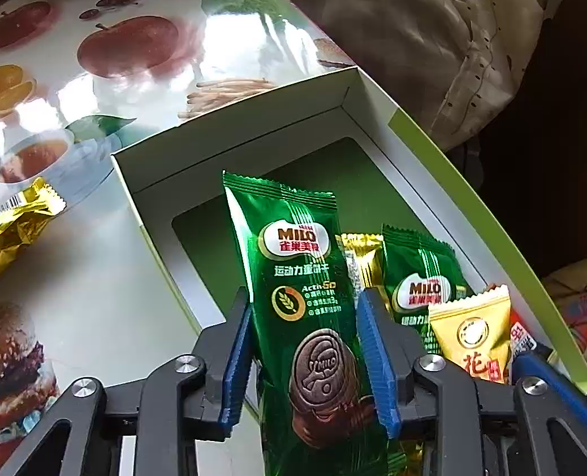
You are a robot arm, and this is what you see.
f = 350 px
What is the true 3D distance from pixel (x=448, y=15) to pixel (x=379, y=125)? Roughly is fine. Approximately 0.36 meters.
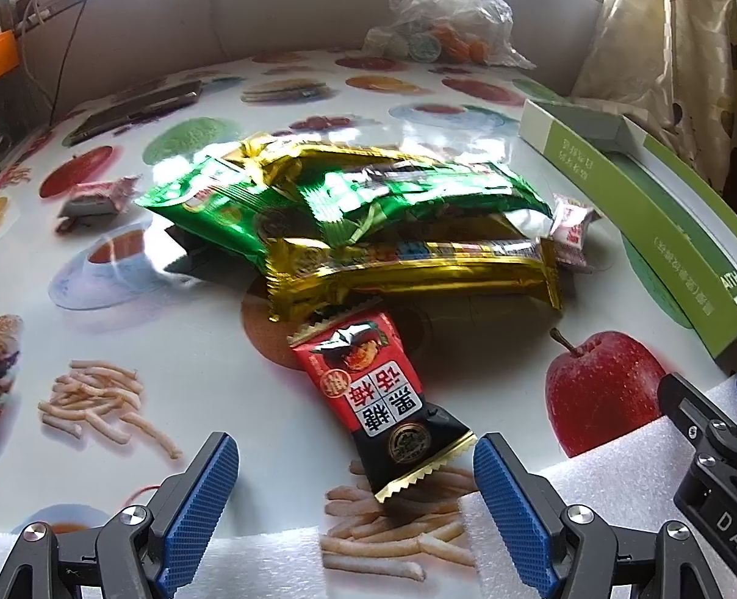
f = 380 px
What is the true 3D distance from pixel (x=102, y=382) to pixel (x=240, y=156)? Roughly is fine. Approximately 0.14 meters.
